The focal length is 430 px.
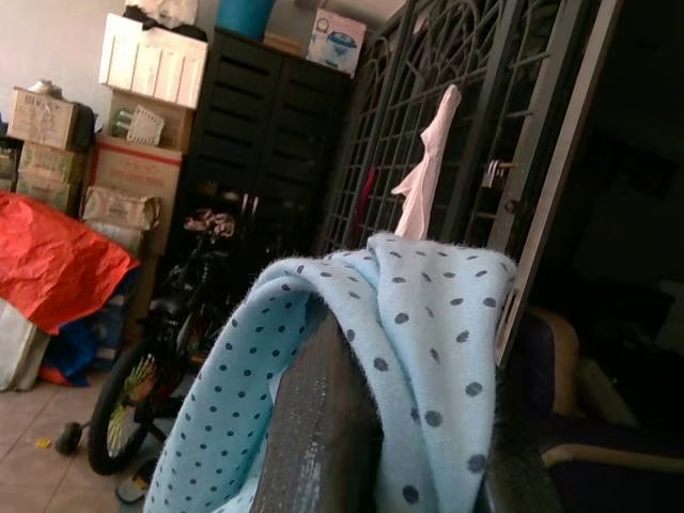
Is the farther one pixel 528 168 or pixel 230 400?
pixel 528 168

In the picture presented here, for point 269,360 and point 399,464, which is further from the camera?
point 269,360

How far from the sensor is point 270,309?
94 millimetres

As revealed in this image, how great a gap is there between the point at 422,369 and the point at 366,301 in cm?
1.4

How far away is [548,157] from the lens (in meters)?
1.024

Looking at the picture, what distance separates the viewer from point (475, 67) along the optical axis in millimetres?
1208

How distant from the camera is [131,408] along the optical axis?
134.2cm

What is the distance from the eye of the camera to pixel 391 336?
0.211ft

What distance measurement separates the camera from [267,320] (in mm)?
96

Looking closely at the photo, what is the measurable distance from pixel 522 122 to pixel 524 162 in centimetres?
12.1

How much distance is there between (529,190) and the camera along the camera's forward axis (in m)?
1.016

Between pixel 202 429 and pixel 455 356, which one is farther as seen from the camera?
pixel 202 429

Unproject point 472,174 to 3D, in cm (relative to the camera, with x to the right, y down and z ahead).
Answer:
(33.0, -20.1, 111.6)

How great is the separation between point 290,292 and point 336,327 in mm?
25

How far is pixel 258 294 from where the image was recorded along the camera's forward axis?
0.094m

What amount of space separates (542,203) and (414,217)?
305mm

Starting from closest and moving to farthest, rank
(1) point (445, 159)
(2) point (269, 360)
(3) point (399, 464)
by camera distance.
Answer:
(3) point (399, 464) → (2) point (269, 360) → (1) point (445, 159)

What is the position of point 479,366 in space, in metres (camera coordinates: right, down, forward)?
(0.019, 0.016, 0.061)

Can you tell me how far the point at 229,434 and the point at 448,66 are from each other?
4.604 ft

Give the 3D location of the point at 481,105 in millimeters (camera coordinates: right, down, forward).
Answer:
(347, -374, 1102)

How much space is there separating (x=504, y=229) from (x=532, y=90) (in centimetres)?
35.1

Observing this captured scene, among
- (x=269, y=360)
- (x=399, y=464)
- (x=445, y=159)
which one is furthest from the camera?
(x=445, y=159)

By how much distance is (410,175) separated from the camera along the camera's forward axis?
1.272 m
